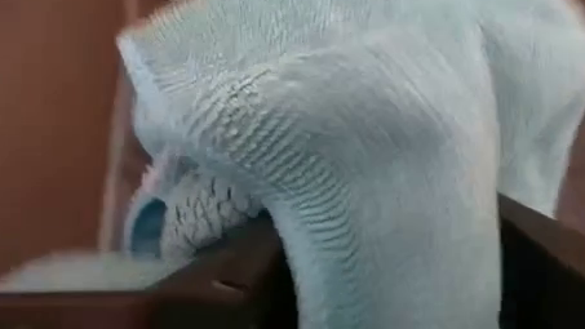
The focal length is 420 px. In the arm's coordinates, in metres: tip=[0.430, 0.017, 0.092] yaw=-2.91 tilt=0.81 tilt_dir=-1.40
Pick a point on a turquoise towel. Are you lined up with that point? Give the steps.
Turquoise towel: at (364, 143)
Spot straight below the gripper: (393, 204)
Offset right in the image ~ -0.011 m
Offset up in the image ~ 0.002 m
Image right, in the arm's axes = (cos(yaw), sin(yaw)) = (cos(-2.91), sin(-2.91)) = (-0.973, -0.230)
Image up, in the arm's axes = (-sin(yaw), cos(yaw)) = (0.230, -0.973)
Move = offset right * image right + offset up * image up = -0.011 * (-0.973, -0.230) + 0.002 * (0.230, -0.973) = (0.011, 0.001) m
Goal = tip + move = (0.430, 0.017) + (0.011, 0.001) = (0.441, 0.018) m
Distance to move = sqrt(0.011**2 + 0.001**2) = 0.011 m
Lined up (within 0.02 m)? 0.011 < 0.02, so yes
